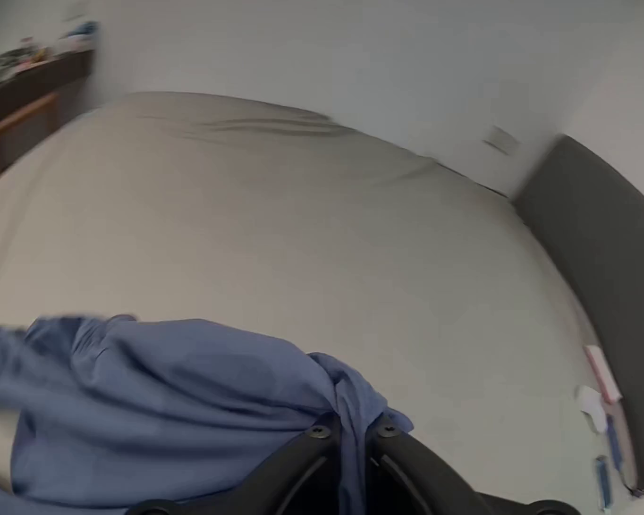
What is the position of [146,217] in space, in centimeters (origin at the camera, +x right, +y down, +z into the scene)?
(-30.9, -7.9, 41.2)

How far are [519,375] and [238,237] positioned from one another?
0.626m

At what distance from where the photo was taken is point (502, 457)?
0.283 meters

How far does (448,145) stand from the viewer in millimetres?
1171

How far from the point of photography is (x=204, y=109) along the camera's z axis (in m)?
0.828

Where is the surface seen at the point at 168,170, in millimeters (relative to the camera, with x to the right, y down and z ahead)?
(-340, -201, 525)

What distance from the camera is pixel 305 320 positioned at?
37.4cm

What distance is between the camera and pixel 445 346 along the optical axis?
1.377 ft

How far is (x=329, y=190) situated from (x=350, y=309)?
13.91 inches

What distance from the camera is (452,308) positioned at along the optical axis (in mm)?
501

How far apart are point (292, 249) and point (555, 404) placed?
689 mm

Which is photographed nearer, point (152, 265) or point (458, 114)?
point (152, 265)

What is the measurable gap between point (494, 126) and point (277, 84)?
3.382 ft

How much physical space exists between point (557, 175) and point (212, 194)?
1187 mm

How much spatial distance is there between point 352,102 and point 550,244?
3.206 feet

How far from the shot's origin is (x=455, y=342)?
1.432 feet

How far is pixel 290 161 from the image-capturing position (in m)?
0.712

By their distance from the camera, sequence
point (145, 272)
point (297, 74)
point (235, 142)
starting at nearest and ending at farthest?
point (145, 272), point (235, 142), point (297, 74)

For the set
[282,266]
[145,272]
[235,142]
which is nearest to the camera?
[145,272]

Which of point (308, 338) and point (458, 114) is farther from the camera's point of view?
point (458, 114)

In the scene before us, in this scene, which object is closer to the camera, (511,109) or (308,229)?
(308,229)

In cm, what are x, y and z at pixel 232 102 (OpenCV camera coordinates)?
(-36.6, -63.0, 94.8)

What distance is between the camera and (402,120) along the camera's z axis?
3.576ft
